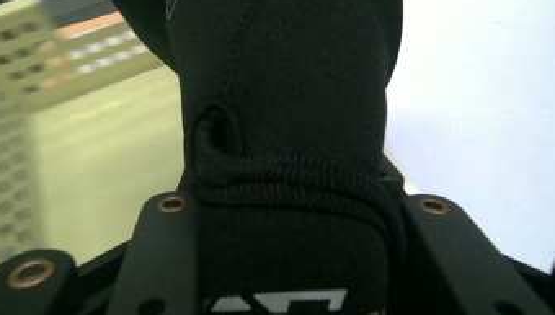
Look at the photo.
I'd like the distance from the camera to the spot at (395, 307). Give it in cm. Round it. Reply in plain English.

The distance from the camera to the spot at (395, 307) is 8 cm.

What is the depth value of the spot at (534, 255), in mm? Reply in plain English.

The camera is separated from the spot at (534, 255) by 220 mm.

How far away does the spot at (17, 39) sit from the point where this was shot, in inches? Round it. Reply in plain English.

Along the camera's viewing axis, the spot at (17, 39) is 9 in out.

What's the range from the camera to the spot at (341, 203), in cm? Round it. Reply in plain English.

The z-distance from the camera to the spot at (341, 203) is 7 cm.

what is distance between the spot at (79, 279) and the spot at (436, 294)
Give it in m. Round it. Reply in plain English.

The segment joining the spot at (79, 279) and the spot at (436, 294) has a length of 0.07 m.

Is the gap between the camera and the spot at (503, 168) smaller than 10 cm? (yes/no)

no

